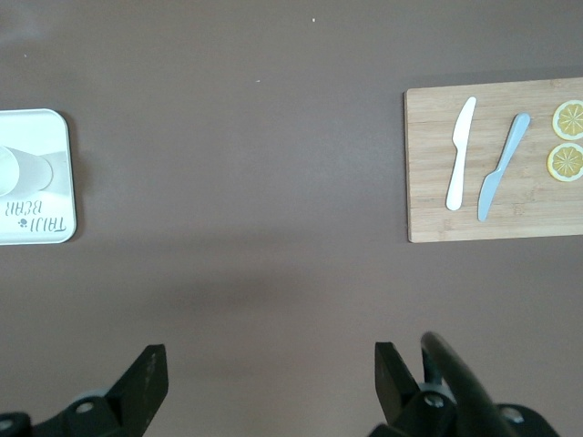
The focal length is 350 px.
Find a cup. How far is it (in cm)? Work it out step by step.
Pixel: (25, 172)
Endpoints: (26, 152), (26, 195)
Size in pixels = 195 − 152 = 43 px
True size ≈ 6.6 cm
Depth = focal length × true size / size in pixels = 350 × 6.6 / 43 = 53.7 cm
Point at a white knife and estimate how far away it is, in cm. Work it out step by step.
Pixel: (465, 118)
Endpoints: (451, 209), (467, 100)
Size in pixels = √((467 − 451)² + (209 − 100)²) = 110 px
True size ≈ 16.7 cm
Depth = focal length × true size / size in pixels = 350 × 16.7 / 110 = 53.1 cm
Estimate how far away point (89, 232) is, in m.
0.591
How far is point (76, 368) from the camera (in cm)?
61.2
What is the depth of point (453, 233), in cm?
55.1
